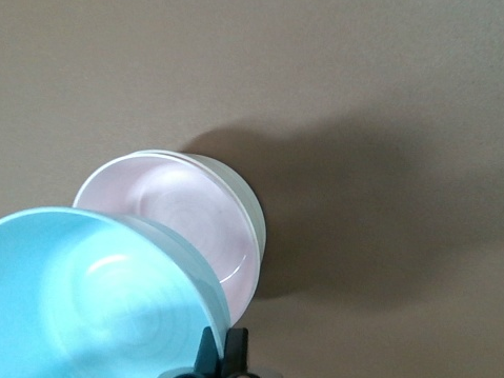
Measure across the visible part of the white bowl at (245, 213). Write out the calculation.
Real span ≈ 10.3 cm
Edge pixels: (115, 160), (260, 266)
Span in pixels = √((260 - 115)² + (266 - 160)²) = 180 px
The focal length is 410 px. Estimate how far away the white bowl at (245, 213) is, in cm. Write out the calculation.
Distance = focal length · real span / span in pixels = 410 · 10.3 / 180 = 23.5 cm
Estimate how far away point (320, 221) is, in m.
0.25
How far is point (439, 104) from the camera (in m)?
0.21
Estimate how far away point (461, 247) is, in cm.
22.6
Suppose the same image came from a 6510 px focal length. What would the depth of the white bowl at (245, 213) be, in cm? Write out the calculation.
Distance = focal length · real span / span in pixels = 6510 · 10.3 / 180 = 372.5 cm
